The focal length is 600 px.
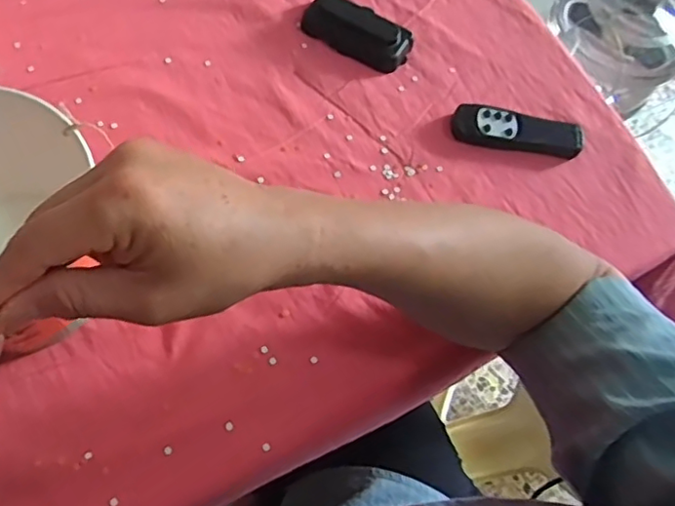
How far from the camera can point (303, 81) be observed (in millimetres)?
565

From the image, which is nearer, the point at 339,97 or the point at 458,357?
the point at 458,357

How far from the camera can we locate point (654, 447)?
328 millimetres

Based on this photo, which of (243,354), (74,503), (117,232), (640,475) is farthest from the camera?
(243,354)

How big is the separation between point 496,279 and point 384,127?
227mm

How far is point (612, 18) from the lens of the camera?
4.435ft

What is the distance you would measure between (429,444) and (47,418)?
445 mm

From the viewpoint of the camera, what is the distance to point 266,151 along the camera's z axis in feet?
1.743

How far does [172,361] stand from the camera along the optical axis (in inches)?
17.49

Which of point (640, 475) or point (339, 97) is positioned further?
point (339, 97)

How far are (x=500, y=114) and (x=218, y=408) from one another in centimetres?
36.4

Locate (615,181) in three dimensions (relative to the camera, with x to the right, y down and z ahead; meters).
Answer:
(0.251, -0.067, 0.591)

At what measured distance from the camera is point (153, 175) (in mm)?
240

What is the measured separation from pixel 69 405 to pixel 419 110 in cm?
39.8

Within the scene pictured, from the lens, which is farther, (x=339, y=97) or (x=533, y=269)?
(x=339, y=97)

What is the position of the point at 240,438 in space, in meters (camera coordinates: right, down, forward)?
(-0.072, 0.134, 0.437)

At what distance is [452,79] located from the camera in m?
0.597

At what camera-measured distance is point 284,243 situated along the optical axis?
282 mm

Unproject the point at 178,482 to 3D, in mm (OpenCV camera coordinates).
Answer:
(-113, 161, 419)

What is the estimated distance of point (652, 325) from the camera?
37.9cm

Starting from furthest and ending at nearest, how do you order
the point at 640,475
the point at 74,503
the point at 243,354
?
the point at 243,354, the point at 74,503, the point at 640,475

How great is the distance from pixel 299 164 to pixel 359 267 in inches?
9.18

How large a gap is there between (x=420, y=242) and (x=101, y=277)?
0.177m
